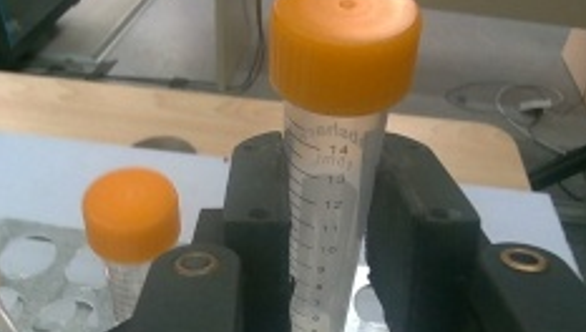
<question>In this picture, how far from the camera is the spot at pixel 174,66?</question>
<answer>Roughly 1.789 m.</answer>
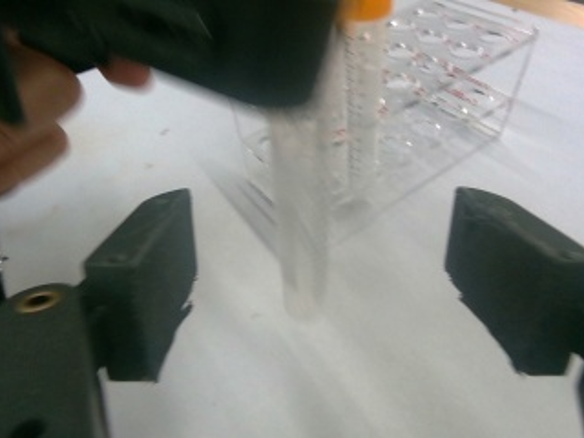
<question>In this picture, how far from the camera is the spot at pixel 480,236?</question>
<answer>Roughly 0.086 m.</answer>
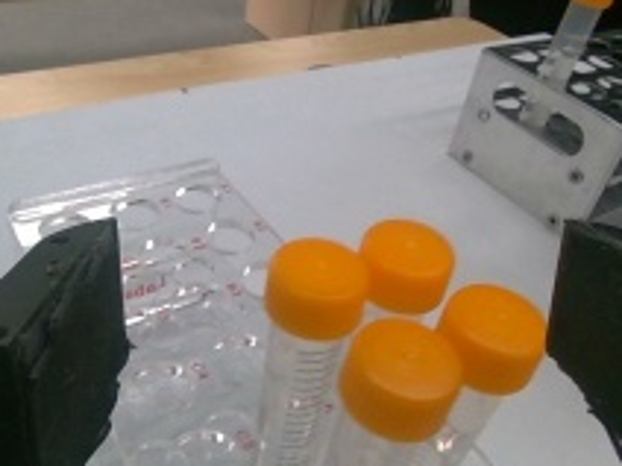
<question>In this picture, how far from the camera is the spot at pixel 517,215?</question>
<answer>Roughly 0.384 m.</answer>
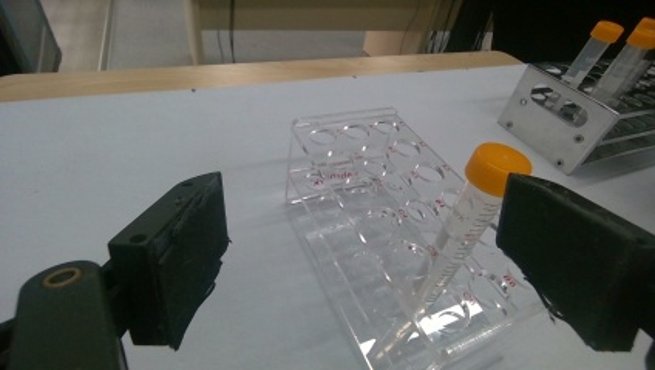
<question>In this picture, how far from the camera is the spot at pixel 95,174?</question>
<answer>Roughly 0.251 m.</answer>
